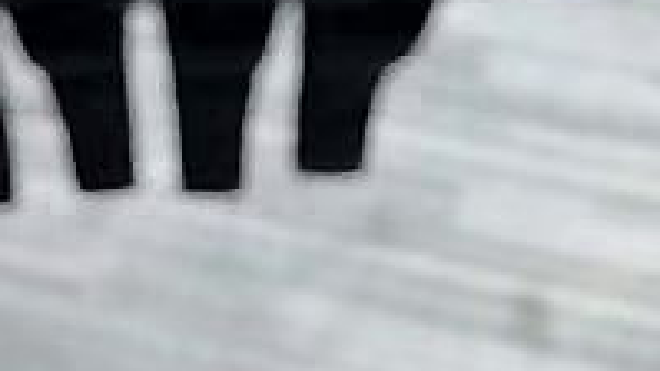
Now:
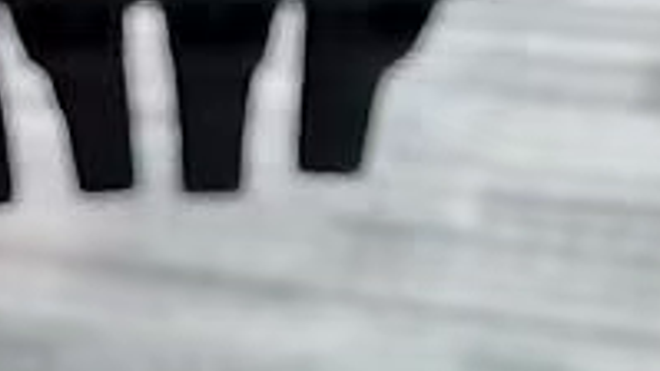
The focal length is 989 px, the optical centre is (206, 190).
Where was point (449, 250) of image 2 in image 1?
out of view
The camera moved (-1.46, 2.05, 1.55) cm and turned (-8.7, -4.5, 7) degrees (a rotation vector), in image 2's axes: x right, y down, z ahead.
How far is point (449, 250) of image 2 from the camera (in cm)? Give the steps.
Same point in image 1: out of view, so can't triangulate
Depth ≈ 54.4 cm
